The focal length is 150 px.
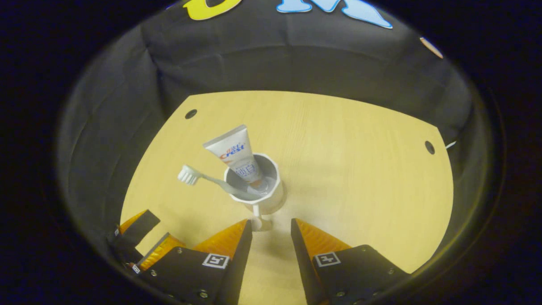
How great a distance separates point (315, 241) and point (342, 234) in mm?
168

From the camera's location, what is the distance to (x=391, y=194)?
213 mm

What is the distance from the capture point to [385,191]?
8.72 inches

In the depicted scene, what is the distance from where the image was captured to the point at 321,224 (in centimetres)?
21.7

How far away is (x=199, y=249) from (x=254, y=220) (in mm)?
84

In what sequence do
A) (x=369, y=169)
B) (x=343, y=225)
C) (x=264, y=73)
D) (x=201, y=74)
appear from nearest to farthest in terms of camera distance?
(x=343, y=225), (x=369, y=169), (x=264, y=73), (x=201, y=74)

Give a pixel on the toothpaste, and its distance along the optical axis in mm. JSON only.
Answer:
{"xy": [235, 157], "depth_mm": 155}

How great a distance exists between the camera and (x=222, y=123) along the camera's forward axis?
15.60 inches

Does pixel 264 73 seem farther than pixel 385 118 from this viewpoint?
Yes

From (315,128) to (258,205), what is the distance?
0.26 metres

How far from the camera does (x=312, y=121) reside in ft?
1.16

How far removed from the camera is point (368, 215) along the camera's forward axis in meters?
0.20

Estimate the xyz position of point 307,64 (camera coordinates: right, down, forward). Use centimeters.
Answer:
(11.8, -33.1, 37.9)

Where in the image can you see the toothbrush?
[204, 178]

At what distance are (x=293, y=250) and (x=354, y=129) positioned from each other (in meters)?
0.34

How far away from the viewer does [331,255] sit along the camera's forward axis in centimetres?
6.1

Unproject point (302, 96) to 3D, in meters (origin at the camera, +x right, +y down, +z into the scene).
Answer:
(0.101, -0.206, 0.424)

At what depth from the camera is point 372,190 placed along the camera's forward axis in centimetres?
23.0

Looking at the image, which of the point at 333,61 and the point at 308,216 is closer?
the point at 308,216
